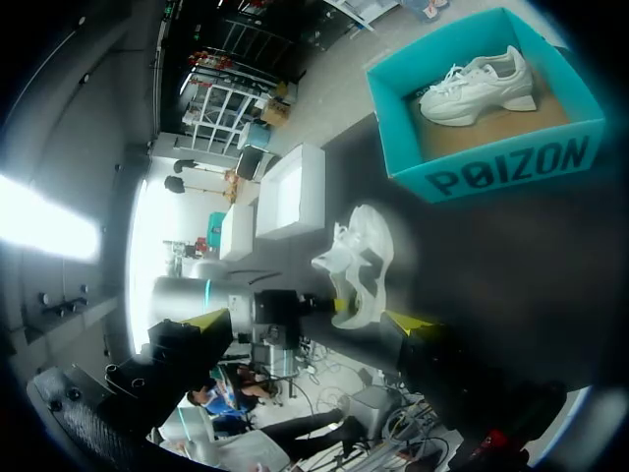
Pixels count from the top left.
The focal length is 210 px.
### Distance of the table shoe at (359, 262) from the lens (cm)?
About 43 cm.

### What distance is there between the surface at (296, 362) and the table shoe at (359, 262) (cm)?
About 207 cm.

### Farther one, the surface at (384, 139) or the surface at (267, 64)?
The surface at (267, 64).

### How far does the surface at (249, 178) lie from the point of view of this shot (cm)?
About 183 cm.

